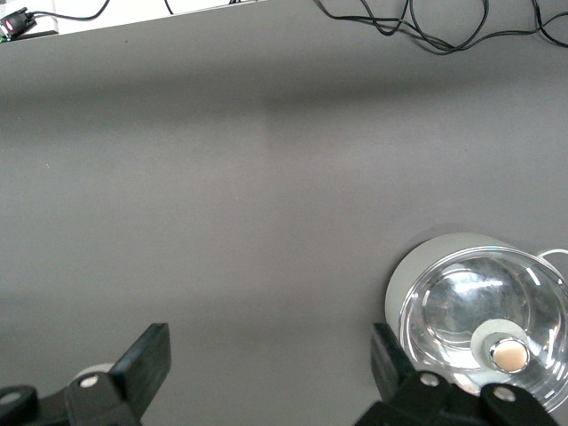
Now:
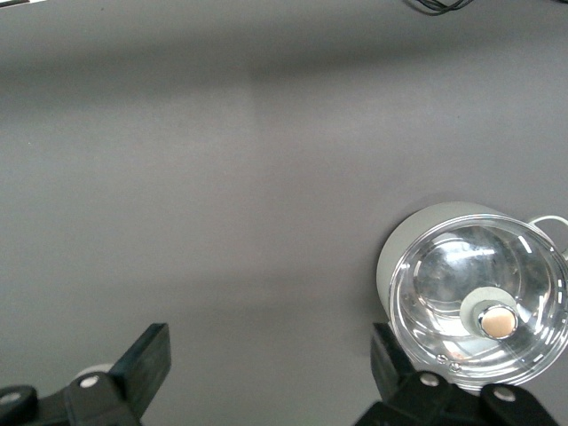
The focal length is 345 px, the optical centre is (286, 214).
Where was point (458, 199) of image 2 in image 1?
[466, 230]
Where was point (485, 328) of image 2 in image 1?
[497, 361]
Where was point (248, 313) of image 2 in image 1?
[255, 339]
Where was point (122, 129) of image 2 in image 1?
[139, 153]
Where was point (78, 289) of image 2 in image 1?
[85, 310]
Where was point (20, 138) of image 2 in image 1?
[39, 159]
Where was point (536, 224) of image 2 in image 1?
[544, 257]
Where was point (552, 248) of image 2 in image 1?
[560, 281]
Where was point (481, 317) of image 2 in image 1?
[493, 349]
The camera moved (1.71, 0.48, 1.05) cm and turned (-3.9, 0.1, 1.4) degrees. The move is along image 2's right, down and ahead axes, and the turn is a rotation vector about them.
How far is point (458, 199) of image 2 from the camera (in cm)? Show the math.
In image 1: (466, 230)
Lens distortion: small
Without the rotation = (466, 230) rotated by (3.9, -0.1, -1.4) degrees = (465, 202)
Shift in x = 465 − 458 = 7 px, too small to triangulate
Depth ≈ 58.2 cm
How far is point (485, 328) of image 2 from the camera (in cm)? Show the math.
In image 1: (497, 361)
Lens distortion: small
Without the rotation = (497, 361) rotated by (3.9, -0.1, -1.4) degrees = (494, 329)
Shift in x = 494 − 485 = 9 px, too small to triangulate
Depth ≈ 41.6 cm
